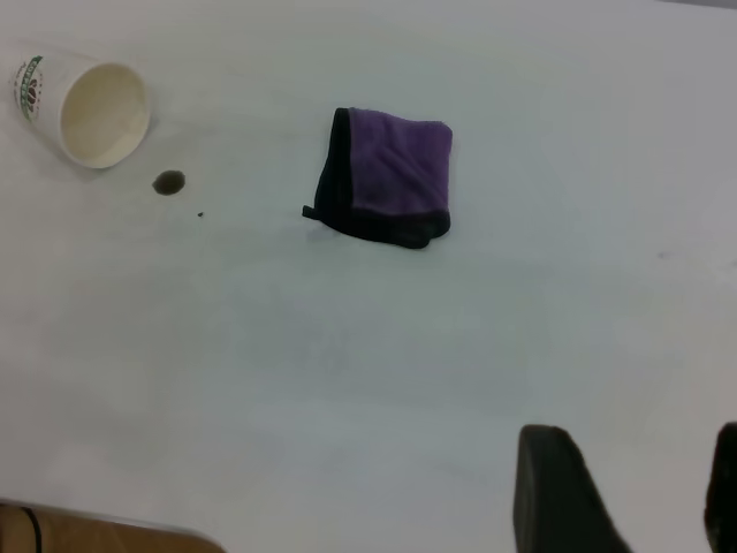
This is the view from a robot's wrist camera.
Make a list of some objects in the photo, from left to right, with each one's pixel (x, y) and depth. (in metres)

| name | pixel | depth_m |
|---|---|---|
| white paper cup | [96, 112] | 0.595 |
| purple cloth | [400, 166] | 0.589 |

